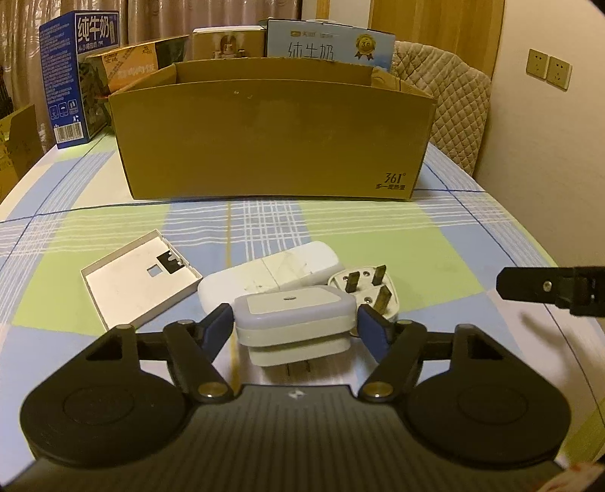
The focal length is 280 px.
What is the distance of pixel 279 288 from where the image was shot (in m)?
0.199

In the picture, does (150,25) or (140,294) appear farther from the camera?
(150,25)

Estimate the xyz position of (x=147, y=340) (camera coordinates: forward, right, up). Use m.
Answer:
(0.086, -0.053, -0.036)

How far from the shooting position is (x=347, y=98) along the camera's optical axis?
0.770ft

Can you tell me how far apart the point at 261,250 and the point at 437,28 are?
2.679 feet

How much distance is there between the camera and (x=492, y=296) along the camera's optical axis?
0.214 meters

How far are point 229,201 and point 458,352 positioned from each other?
276 millimetres

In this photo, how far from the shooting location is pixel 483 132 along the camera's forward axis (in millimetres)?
787

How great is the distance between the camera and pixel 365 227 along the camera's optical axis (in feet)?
0.927

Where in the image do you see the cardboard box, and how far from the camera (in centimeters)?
(272, 140), 26.1 centimeters

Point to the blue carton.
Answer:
(72, 76)

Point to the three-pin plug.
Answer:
(373, 293)

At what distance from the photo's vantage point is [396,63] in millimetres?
577

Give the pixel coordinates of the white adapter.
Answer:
[295, 326]

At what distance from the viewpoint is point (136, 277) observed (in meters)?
0.211

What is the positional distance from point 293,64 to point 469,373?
0.454 meters

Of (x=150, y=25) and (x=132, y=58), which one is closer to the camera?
(x=132, y=58)

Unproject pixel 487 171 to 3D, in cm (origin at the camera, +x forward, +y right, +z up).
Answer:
(80.8, 67.8, 24.2)

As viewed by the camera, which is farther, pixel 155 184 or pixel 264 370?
pixel 155 184

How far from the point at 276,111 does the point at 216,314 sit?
0.635ft

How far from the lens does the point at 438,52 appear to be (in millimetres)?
582
